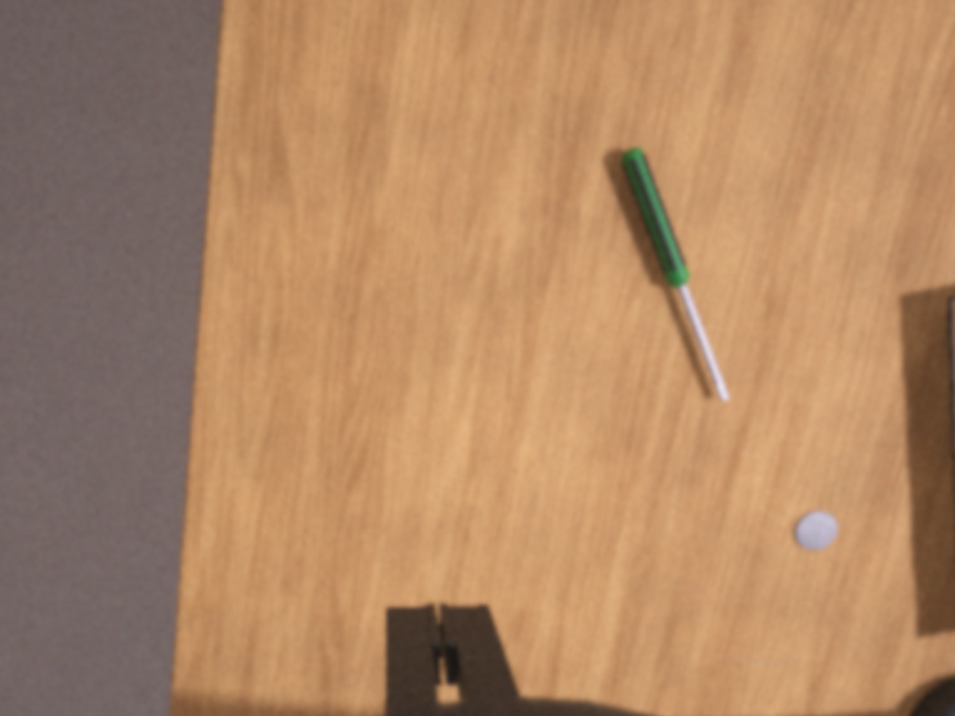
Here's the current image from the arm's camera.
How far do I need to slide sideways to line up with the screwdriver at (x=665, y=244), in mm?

135 to the right

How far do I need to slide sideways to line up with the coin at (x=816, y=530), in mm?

245 to the right

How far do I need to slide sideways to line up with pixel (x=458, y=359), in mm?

28 to the right

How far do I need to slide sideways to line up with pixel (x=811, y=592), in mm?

248 to the right

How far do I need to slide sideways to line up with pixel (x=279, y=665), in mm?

82 to the left

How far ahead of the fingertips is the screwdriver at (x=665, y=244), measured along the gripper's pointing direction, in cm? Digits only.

22

